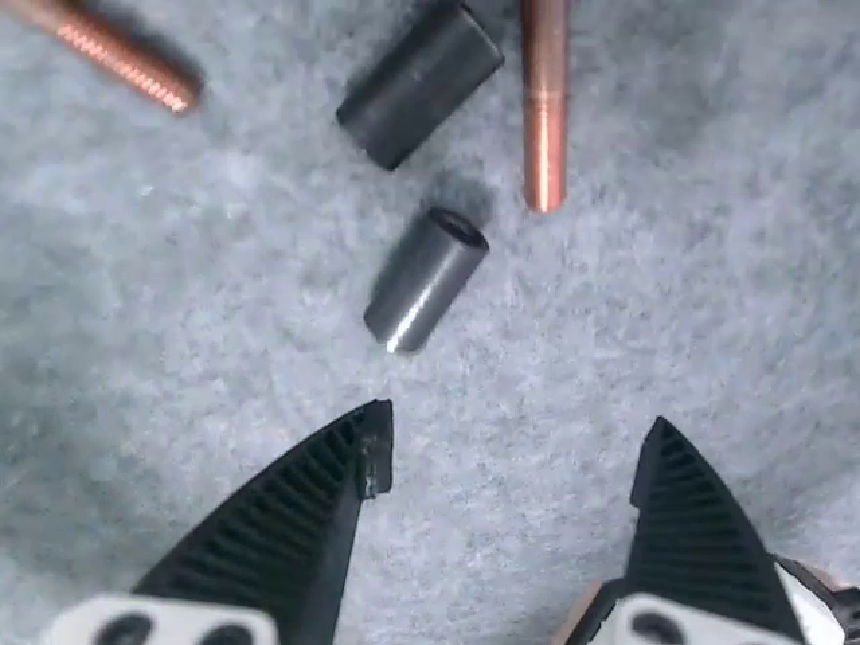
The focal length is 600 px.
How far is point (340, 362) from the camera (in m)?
0.174
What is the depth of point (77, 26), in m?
0.119
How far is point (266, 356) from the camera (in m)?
0.171
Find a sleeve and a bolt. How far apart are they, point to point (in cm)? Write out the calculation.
Sleeve: at (427, 278), depth ≈ 14.5 cm
Bolt: at (544, 101), depth ≈ 13.2 cm
Offset across the image ≈ 4.6 cm
Depth offset = 14.5 - 13.2 = 1.3 cm
Straight-line distance = sqrt(offset across the image^2 + depth offset^2) = sqrt(4.6^2 + 1.3^2) = 4.8 cm
